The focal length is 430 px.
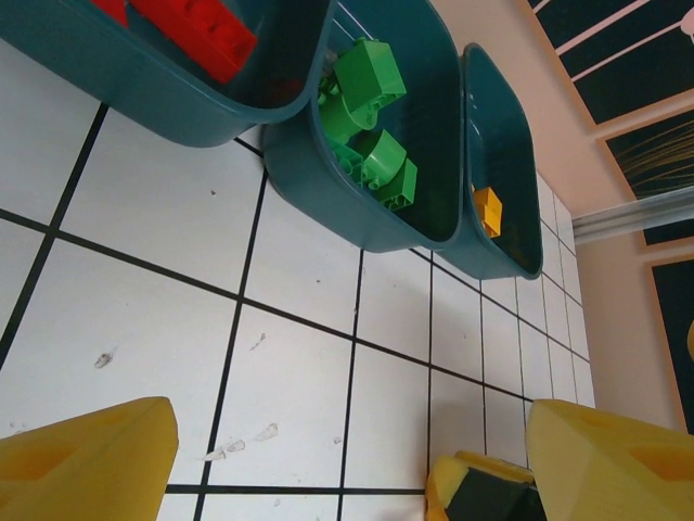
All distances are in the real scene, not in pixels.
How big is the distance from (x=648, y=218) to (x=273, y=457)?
842 millimetres

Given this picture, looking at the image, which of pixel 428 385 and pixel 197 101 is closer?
pixel 197 101

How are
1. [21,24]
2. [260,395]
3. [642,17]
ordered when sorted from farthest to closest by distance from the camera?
1. [642,17]
2. [260,395]
3. [21,24]

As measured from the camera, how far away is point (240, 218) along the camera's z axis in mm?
264

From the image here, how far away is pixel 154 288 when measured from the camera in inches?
8.51

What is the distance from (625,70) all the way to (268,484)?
62.9 centimetres

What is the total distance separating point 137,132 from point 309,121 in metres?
0.092

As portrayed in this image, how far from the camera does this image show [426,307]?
394 millimetres

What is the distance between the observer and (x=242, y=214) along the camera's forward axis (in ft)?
0.871

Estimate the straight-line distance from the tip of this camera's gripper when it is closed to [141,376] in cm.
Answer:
14.8

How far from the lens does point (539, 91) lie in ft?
1.924

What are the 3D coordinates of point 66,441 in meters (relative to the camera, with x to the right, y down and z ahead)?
(-0.046, 0.030, 0.071)

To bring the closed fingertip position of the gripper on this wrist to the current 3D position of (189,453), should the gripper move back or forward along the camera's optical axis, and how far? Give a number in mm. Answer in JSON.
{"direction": "forward", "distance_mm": 117}

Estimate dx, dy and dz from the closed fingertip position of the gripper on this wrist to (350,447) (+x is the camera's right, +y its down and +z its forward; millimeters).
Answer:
(3, 91, 196)

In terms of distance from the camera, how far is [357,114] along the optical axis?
1.038ft

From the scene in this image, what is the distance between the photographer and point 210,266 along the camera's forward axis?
24.2 cm

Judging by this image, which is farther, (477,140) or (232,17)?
(477,140)

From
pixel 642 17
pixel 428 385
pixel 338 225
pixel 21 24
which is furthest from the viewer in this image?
pixel 642 17

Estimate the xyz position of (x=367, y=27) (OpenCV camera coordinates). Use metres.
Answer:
(0.021, -0.220, 0.399)

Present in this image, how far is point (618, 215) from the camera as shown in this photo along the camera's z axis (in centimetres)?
82.3

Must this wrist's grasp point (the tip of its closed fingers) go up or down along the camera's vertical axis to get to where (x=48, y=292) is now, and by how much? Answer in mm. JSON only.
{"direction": "up", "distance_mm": 22}

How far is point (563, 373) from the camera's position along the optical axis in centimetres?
62.5

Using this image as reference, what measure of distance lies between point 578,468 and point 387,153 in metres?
0.296

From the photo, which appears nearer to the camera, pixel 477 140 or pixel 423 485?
pixel 423 485

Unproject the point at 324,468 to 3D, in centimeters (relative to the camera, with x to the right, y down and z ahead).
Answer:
(-1.3, 12.9, 27.0)

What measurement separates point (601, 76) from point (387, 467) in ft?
1.824

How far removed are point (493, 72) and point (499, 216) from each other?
0.540 ft
